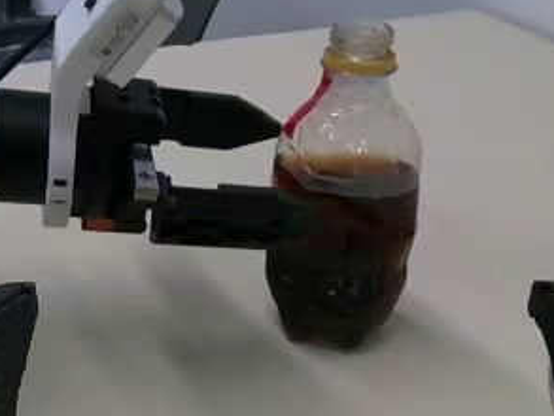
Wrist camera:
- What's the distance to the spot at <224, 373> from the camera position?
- It's roughly 34.0 cm from the lens.
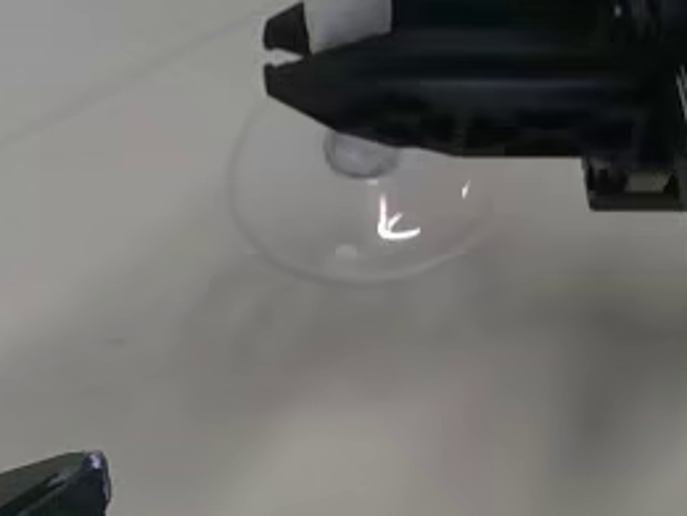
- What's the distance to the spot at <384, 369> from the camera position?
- It's roughly 26.9 cm from the lens.
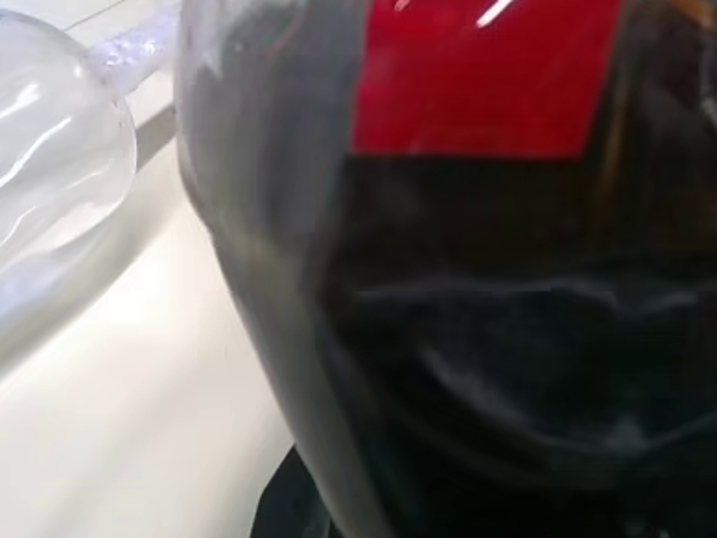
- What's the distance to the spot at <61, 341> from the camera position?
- It's roughly 17.8 cm from the lens.
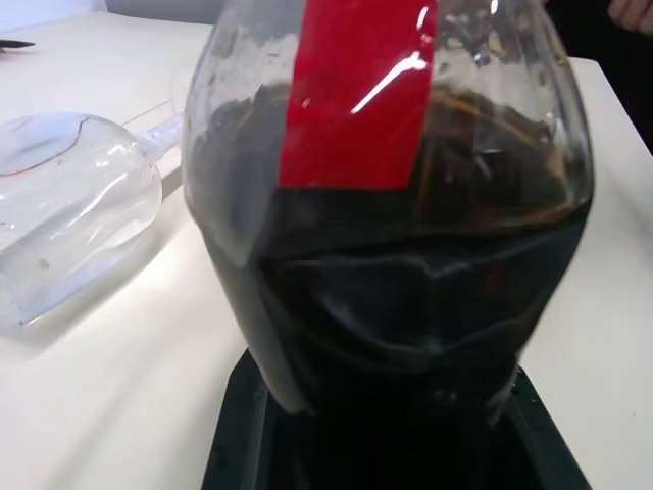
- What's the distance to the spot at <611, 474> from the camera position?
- It's roughly 11.9 cm from the lens.
